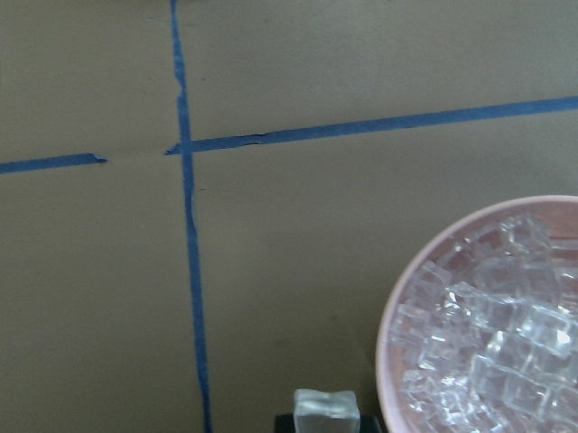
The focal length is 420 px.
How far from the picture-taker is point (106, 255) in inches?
14.58

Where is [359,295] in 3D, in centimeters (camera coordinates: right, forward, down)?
(5.7, 34.3, 6.6)

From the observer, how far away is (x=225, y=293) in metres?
0.356

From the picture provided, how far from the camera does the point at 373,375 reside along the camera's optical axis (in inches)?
13.33

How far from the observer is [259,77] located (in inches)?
14.18

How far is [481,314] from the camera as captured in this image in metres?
0.276

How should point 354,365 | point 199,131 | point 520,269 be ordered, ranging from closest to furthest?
point 520,269
point 354,365
point 199,131

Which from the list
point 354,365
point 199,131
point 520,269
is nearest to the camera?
point 520,269

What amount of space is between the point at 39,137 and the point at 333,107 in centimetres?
26.9

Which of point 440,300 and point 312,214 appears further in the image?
point 312,214

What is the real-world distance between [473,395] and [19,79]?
45.9 centimetres

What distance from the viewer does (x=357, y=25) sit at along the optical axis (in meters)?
0.352

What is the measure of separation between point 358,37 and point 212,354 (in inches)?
11.63

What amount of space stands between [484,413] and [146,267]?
28.2 cm

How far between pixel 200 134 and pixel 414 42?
0.644ft

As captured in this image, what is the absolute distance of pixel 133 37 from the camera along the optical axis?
0.375 metres

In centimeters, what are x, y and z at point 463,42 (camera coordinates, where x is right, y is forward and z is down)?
(14.2, 34.1, -14.1)

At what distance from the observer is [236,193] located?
14.12 inches

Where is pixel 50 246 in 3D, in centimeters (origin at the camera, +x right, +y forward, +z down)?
(-21.7, 37.7, 2.9)

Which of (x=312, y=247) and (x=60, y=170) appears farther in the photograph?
(x=60, y=170)

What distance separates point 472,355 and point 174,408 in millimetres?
245

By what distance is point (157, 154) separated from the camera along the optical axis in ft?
1.208
